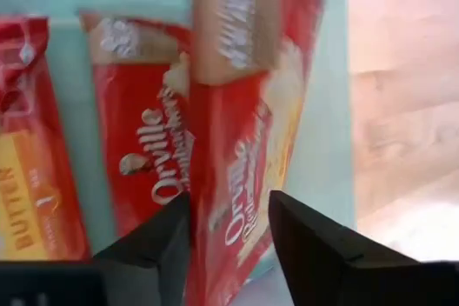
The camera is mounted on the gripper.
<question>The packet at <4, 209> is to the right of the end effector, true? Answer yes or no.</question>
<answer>no</answer>
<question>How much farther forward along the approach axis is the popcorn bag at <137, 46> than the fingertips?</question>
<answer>approx. 5.5 cm</answer>
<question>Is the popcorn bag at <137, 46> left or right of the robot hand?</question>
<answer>left</answer>
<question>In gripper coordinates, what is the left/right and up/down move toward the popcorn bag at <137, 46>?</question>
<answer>left by 4.5 cm; up by 6.0 cm</answer>
